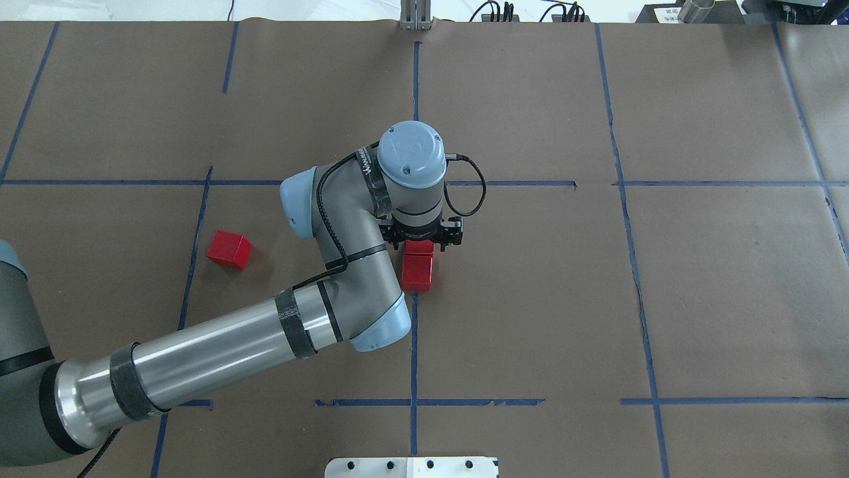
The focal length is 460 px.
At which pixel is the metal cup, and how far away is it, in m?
(692, 11), 1.077 m
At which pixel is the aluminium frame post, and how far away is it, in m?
(414, 14), 0.992 m
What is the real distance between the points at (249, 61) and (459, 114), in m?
0.463
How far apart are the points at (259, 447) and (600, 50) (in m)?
1.024
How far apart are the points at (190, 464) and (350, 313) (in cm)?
44.9
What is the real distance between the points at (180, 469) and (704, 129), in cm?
112.9
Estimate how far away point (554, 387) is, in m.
0.767
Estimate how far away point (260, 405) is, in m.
0.753
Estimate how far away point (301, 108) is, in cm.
95.9
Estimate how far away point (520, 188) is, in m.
0.898
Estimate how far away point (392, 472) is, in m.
0.708
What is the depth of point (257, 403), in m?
0.755
